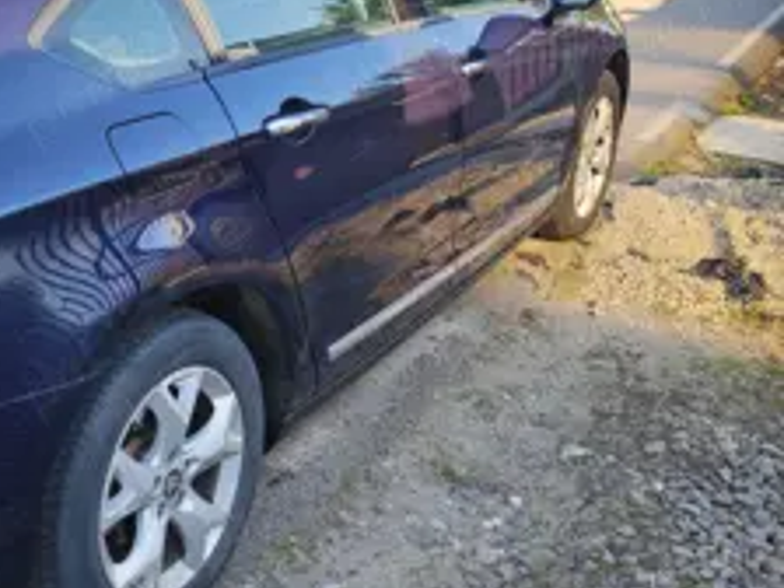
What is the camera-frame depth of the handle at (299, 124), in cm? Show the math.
Edge pixels: (262, 129), (329, 115)
True size across the view: about 13.0 cm
Size in pixels = sqrt((329 - 262)^2 + (129 - 115)^2) = 68 px
Focal length: about 1010 px
Distance = focal length * true size / size in pixels = 1010 * 13.0 / 68 = 193.1 cm
